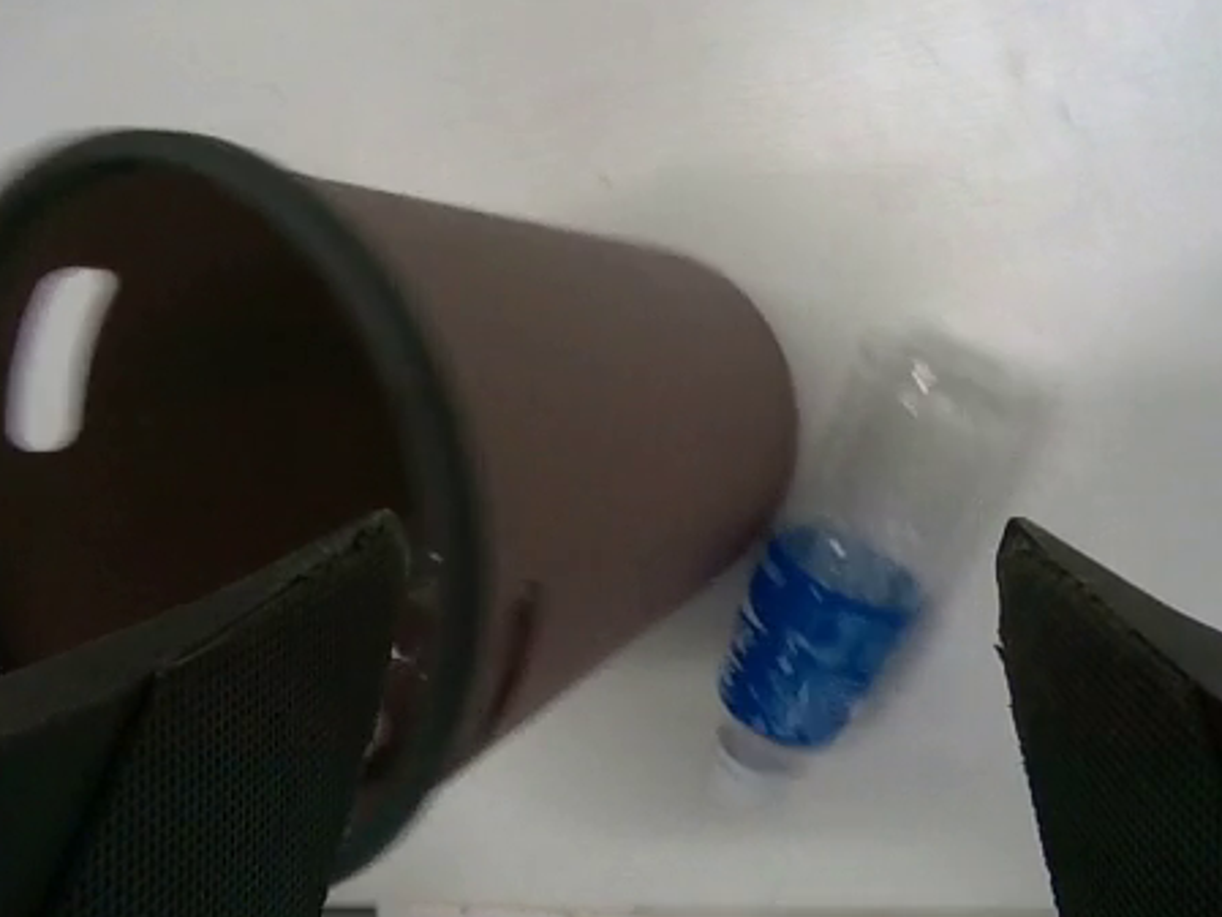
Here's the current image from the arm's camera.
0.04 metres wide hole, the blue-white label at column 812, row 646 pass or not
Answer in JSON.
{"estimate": false}
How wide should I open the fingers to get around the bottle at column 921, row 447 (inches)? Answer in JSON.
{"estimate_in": 2.7}
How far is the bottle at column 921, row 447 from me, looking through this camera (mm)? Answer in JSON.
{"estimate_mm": 441}
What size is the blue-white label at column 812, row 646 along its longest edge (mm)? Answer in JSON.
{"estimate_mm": 83}
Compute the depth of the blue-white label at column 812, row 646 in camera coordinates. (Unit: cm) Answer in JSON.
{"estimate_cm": 40.1}
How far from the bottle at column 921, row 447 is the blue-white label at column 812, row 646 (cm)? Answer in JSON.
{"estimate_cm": 9.6}
